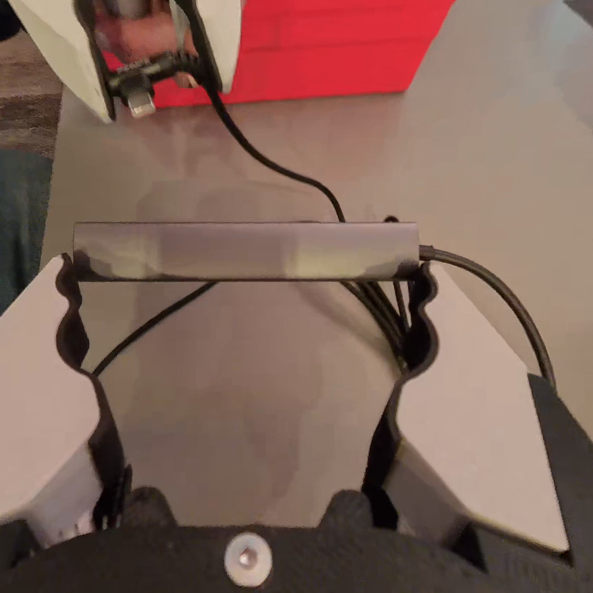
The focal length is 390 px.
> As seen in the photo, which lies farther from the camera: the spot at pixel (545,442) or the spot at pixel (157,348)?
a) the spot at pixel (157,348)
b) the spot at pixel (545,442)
a
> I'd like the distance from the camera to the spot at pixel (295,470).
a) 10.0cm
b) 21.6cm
b
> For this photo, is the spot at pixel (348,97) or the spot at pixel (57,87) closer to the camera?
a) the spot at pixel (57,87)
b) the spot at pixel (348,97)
b
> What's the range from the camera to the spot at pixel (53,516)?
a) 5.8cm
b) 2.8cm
a
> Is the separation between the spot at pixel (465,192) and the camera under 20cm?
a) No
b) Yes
a
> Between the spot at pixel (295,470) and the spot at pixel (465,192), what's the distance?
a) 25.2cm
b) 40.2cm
a
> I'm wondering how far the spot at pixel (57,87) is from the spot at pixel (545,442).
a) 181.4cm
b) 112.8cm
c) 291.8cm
a
